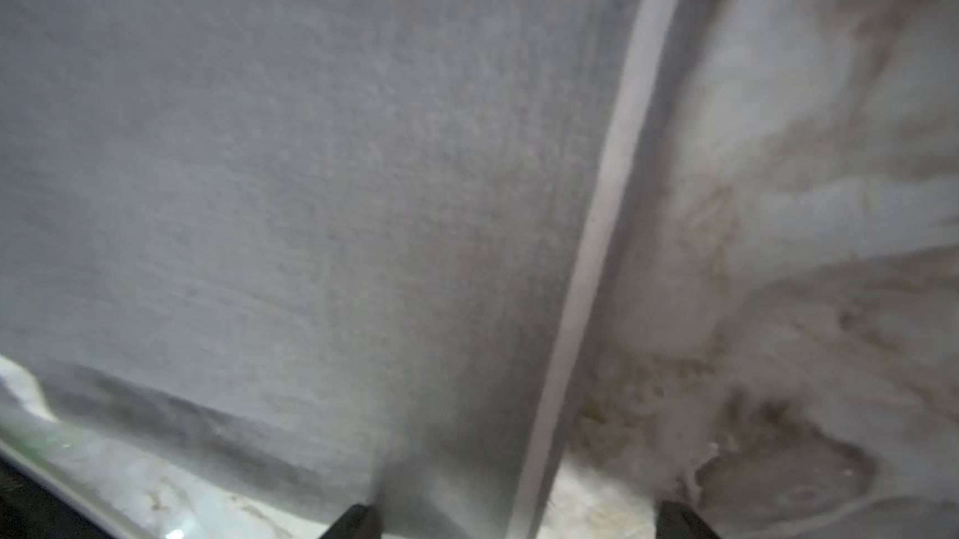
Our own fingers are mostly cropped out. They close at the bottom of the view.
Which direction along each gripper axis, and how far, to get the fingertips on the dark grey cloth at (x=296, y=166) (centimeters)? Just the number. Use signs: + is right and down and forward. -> -4, -8, 1
